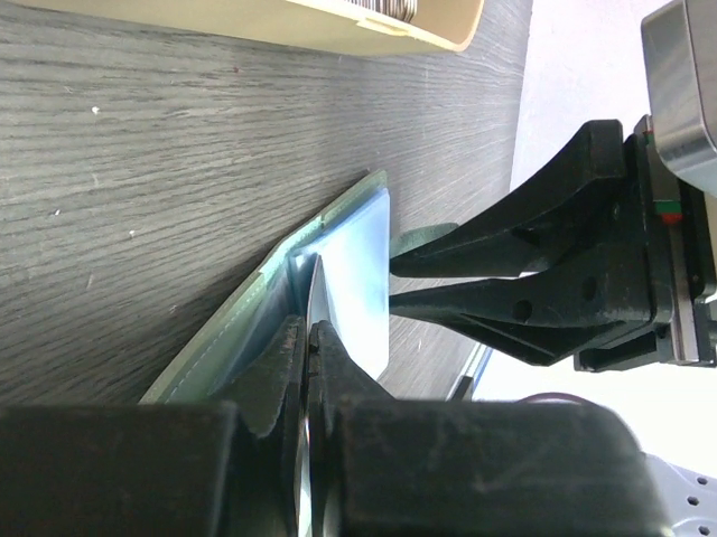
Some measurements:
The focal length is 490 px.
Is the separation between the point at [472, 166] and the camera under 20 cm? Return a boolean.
false
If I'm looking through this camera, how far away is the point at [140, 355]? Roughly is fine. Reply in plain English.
Somewhere near 11 cm.
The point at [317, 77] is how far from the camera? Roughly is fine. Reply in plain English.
Its depth is about 16 cm.
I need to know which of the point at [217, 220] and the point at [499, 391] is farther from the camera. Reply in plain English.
Probably the point at [499, 391].
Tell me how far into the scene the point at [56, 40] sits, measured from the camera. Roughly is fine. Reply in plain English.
It's about 8 cm away.
